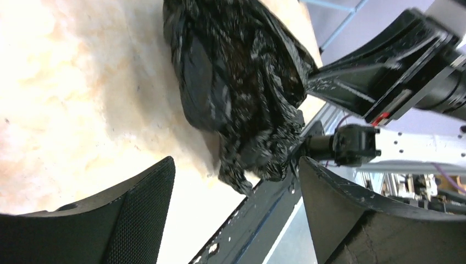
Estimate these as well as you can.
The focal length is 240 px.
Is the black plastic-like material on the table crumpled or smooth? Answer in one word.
Crumpled
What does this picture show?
A crumpled, shiny black plastic-like item lies on a pale tabletop, with dark gripper fingers in the foreground and another black robotic gripper beside it.
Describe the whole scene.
A crumpled, glossy black item that looks like a plastic bag rests on a light-coloured table near its edge. Two dark gripper fingers reach in from the bottom of the view, and another black robotic arm with a gripper is at the right, close to the black item. Beyond the table edge, a pale floor and some blurry clutter can be seen.
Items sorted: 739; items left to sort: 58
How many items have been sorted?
739 items
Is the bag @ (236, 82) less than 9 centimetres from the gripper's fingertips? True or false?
false
